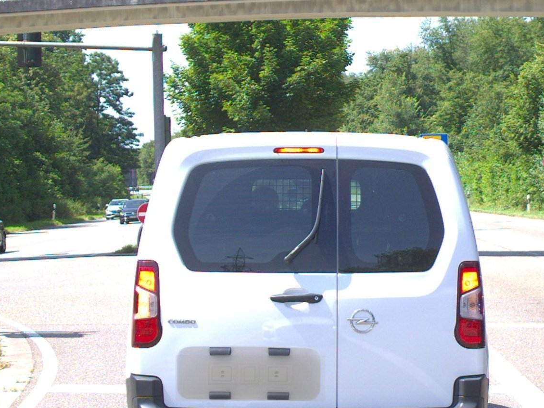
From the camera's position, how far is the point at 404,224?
7.71m

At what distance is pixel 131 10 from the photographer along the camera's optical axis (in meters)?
40.9

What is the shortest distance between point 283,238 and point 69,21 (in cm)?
3349

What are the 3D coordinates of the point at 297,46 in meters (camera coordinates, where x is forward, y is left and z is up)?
(49.92, -0.78, 4.74)

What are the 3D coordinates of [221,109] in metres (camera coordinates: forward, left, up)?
(49.93, 1.53, 2.83)

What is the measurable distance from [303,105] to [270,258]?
40241 mm

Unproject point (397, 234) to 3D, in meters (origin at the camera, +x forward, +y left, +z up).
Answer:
(8.96, -0.69, -0.16)

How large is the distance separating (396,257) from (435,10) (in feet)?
97.4

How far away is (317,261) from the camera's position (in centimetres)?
773

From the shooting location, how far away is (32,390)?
40.8 feet

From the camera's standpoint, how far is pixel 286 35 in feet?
162

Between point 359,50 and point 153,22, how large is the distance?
33.1ft

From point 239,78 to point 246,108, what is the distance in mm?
871

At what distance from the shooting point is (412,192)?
773 centimetres

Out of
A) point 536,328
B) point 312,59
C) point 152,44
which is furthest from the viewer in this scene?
point 312,59

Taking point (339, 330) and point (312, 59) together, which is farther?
point (312, 59)

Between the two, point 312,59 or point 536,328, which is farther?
point 312,59

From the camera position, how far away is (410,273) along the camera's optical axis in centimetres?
774

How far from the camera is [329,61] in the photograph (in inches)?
1895

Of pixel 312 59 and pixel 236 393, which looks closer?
pixel 236 393

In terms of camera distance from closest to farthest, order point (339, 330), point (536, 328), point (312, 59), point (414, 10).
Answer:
point (339, 330) < point (536, 328) < point (414, 10) < point (312, 59)

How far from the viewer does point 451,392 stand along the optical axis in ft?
25.3

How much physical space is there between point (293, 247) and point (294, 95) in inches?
1592
